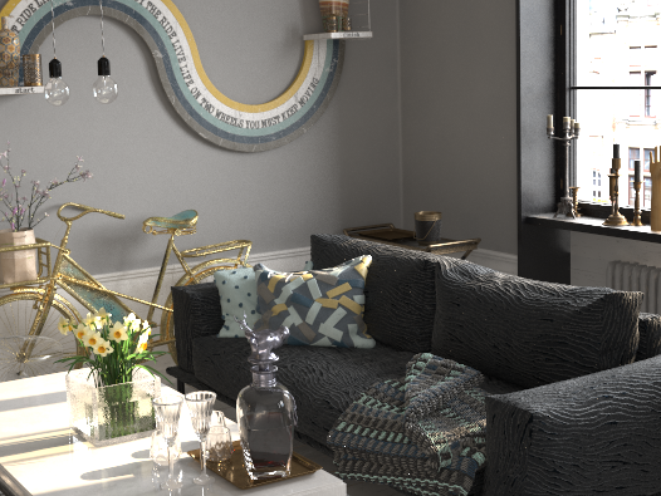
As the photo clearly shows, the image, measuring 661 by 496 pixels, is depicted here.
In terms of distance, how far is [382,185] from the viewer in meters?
6.17

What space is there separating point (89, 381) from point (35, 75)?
1952 millimetres

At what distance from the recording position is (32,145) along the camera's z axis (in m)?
5.03

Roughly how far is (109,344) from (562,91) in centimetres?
300

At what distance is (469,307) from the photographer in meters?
4.10

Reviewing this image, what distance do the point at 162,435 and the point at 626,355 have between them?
1.68m

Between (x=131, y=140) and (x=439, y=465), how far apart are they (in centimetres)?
261

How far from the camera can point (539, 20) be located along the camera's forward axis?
210 inches

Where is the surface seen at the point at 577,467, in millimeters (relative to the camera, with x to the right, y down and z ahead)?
(693, 620, 3247)

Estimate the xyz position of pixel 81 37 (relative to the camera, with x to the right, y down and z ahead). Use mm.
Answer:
(-1166, -988, 5096)

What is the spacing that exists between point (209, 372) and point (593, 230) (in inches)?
72.5

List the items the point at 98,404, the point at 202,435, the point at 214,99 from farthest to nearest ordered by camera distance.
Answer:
the point at 214,99
the point at 98,404
the point at 202,435

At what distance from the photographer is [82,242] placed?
5.23m

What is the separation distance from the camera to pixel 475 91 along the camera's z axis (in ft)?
18.5

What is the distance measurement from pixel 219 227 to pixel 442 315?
69.4 inches

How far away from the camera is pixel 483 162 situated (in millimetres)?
5656

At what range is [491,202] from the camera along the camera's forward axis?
5634mm

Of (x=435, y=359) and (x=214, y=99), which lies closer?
(x=435, y=359)

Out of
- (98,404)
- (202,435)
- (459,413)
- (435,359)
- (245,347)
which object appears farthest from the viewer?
(245,347)

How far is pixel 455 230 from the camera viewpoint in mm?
5894

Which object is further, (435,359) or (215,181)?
(215,181)

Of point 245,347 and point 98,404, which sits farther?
point 245,347

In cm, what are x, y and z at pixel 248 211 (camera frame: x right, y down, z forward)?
(-43, -19, 571)
